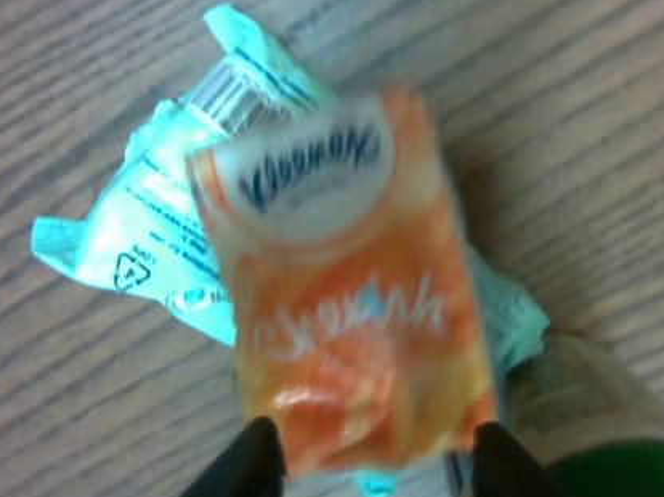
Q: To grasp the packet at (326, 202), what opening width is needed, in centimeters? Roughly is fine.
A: 5 centimeters
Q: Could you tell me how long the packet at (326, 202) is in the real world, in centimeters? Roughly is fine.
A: 7 centimeters
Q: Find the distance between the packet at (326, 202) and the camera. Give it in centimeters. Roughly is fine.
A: 10 centimeters
